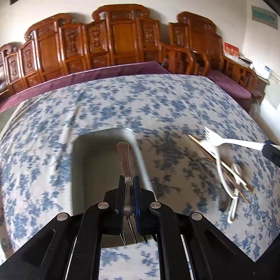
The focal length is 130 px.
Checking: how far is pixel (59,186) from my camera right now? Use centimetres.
The camera is 22.5 centimetres from pixel (59,186).
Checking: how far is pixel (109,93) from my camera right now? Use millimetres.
467 millimetres or so.
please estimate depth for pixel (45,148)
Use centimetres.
About 28.9 centimetres.
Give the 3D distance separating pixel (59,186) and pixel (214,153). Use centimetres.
approx 34.7 centimetres
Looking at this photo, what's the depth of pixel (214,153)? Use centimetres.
It's about 27.0 centimetres away.
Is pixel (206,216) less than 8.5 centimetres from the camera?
no
